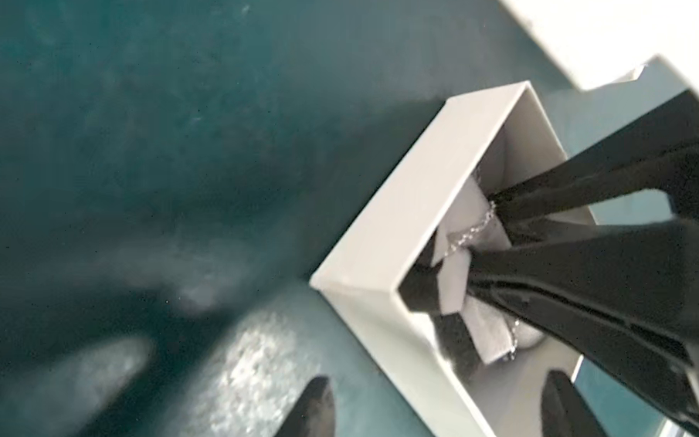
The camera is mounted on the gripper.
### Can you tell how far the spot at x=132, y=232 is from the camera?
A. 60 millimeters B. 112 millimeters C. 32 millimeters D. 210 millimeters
B.

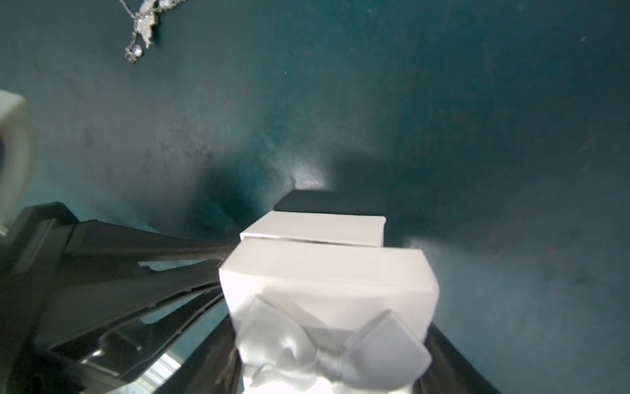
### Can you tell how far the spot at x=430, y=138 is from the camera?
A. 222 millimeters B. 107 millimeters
B.

